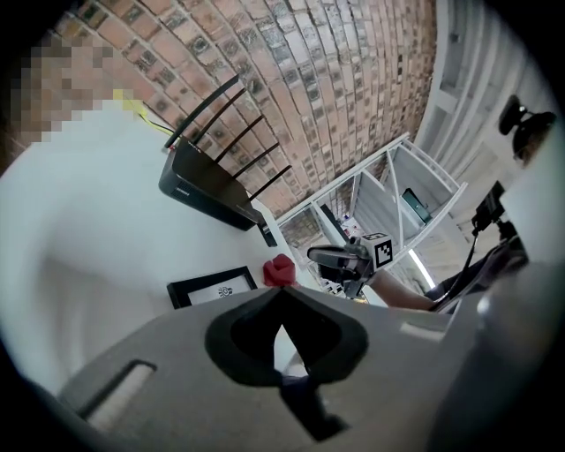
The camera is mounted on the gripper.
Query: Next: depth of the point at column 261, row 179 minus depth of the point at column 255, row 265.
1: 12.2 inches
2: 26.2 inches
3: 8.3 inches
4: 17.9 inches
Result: 1
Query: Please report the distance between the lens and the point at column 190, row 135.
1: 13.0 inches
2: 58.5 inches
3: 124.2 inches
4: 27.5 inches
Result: 1
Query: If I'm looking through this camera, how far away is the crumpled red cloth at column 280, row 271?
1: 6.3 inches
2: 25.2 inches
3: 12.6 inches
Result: 3
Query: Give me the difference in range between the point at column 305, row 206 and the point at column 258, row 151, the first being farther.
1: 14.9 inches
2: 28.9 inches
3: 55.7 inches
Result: 1
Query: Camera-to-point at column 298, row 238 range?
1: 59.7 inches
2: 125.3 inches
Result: 1
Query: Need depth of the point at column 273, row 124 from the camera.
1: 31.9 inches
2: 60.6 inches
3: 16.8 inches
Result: 3
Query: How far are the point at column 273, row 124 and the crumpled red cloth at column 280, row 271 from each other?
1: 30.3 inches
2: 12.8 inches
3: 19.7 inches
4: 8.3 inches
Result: 3
